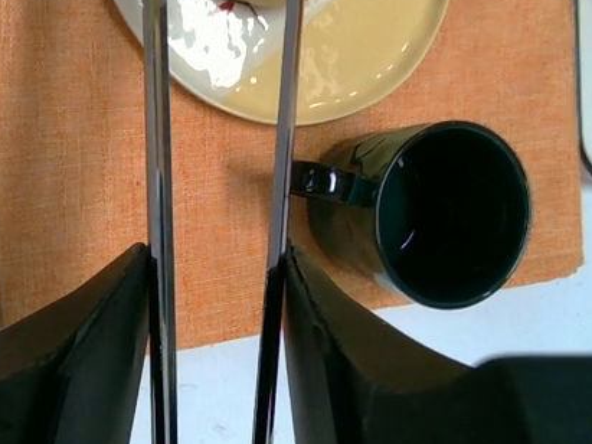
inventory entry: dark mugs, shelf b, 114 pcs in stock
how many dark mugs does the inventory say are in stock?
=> the inventory lists 114 pcs in stock.
In this picture, how far from the camera is the point at (437, 114)? Spell it out.
=> Three hundred fifty-eight millimetres.
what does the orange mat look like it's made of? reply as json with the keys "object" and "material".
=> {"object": "orange mat", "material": "woven fabric"}
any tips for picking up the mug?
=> grip it gently by the handle or rim and keep it steady so it doesn't get knocked or dropped.
Using depth, how far is the black cylindrical mug seen at (435, 212) from the point at (393, 353)? Spell it out.
=> Two hundred sixty-nine millimetres.
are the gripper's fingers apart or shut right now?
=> the gripper is open, with a gap between its two fingers.
From this vantage point, how far off is the black cylindrical mug seen at (435, 212)? Spell it out.
=> Three hundred forty-two millimetres.
